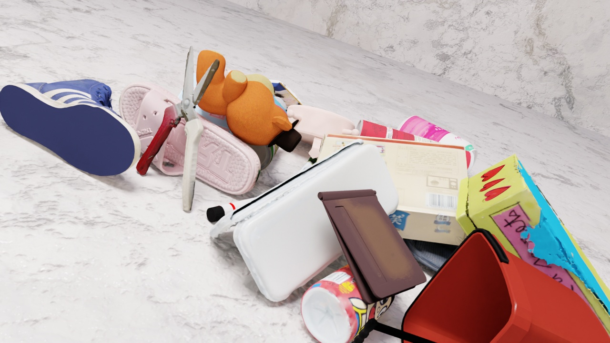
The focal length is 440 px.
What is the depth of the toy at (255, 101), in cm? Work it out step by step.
Edge pixels: (197, 62), (299, 142)
Actual size parallel to the image plane: about 18.0 cm
Size in pixels = sqrt((299 - 197)^2 + (142 - 62)^2) = 130 px
Distance from the camera = focal length * actual size / size in pixels = 440 * 18.0 / 130 = 60.9 cm
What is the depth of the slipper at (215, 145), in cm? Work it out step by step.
Edge pixels: (119, 100), (250, 189)
Actual size parallel to the image plane: about 21.8 cm
Size in pixels = sqrt((250 - 119)^2 + (189 - 100)^2) = 158 px
Distance from the camera = focal length * actual size / size in pixels = 440 * 21.8 / 158 = 60.7 cm
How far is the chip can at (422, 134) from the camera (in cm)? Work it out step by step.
Edge pixels: (361, 119), (475, 157)
Actual size parallel to the image plane: about 22.1 cm
Size in pixels = sqrt((475 - 361)^2 + (157 - 119)^2) = 120 px
Distance from the camera = focal length * actual size / size in pixels = 440 * 22.1 / 120 = 81.0 cm
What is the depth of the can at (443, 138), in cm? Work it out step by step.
Edge pixels: (405, 119), (474, 160)
Actual size parallel to the image plane: about 17.5 cm
Size in pixels = sqrt((474 - 405)^2 + (160 - 119)^2) = 80 px
Distance from the camera = focal length * actual size / size in pixels = 440 * 17.5 / 80 = 96.2 cm
